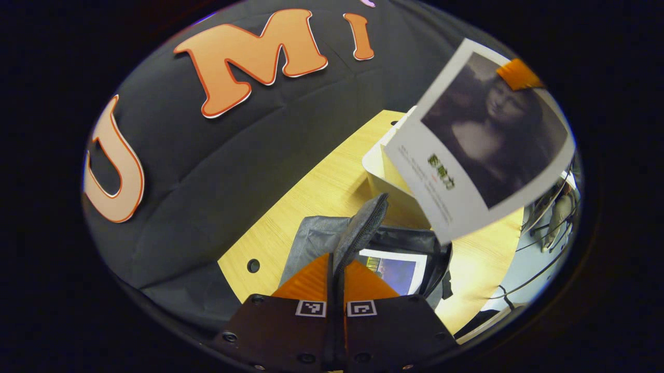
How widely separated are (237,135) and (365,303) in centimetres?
42.4

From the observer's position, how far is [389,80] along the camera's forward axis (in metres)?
0.613

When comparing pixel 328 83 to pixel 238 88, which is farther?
pixel 328 83

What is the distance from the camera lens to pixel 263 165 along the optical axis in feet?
1.488

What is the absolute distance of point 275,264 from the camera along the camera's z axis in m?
0.442

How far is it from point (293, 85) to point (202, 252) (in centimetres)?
66.3

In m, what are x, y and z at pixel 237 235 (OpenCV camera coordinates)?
(-0.341, 0.194, 0.517)

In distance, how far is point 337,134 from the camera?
24.84 inches

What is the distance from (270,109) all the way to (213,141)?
17.0cm

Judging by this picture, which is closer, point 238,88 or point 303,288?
point 303,288

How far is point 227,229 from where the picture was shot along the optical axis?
1.522 ft

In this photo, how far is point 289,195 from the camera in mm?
599

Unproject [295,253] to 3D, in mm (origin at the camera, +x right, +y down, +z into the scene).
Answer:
(-97, 201, 420)

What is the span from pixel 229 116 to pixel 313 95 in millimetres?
262

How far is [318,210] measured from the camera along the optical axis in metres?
0.529

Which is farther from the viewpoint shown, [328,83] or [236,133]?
[328,83]

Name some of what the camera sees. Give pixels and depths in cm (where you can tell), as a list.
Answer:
- blue-covered book (395, 269): 30.4 cm
- open schoolbag (314, 241): 42.5 cm
- wooden table (321, 189): 57.4 cm
- bookshelf (376, 168)
- dark portrait cover (482, 150)

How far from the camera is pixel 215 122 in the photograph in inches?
10.72
